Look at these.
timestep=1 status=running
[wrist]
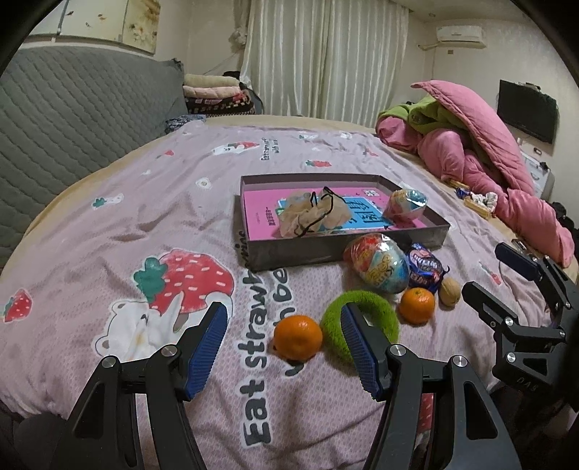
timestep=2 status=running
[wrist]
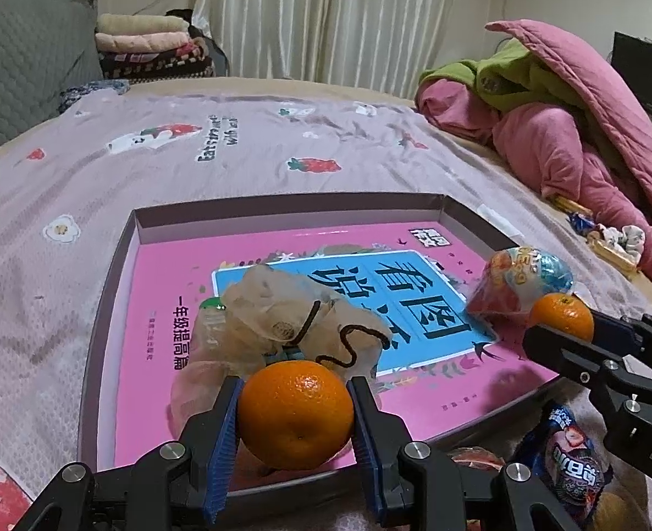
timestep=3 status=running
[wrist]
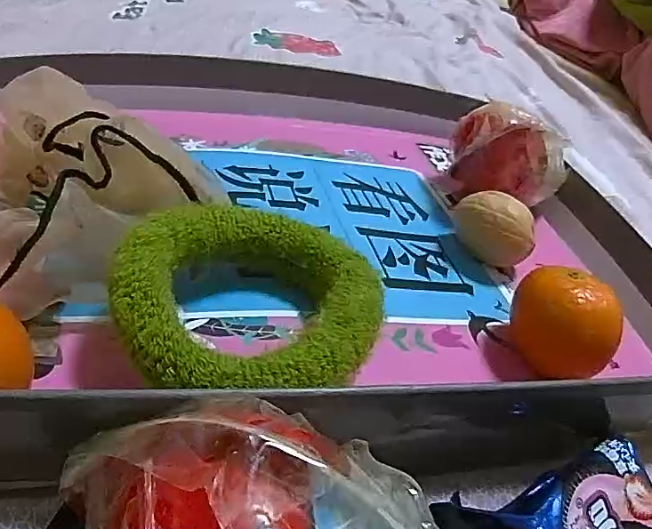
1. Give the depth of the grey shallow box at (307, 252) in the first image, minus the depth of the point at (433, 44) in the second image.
-2260mm
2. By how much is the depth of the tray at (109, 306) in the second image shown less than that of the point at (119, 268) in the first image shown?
48mm
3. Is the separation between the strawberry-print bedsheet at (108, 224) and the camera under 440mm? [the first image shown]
Yes
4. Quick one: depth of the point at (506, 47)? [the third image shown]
~655mm
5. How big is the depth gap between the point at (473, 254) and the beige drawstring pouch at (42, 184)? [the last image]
~76mm
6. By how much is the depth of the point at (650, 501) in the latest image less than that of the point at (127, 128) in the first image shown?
589mm
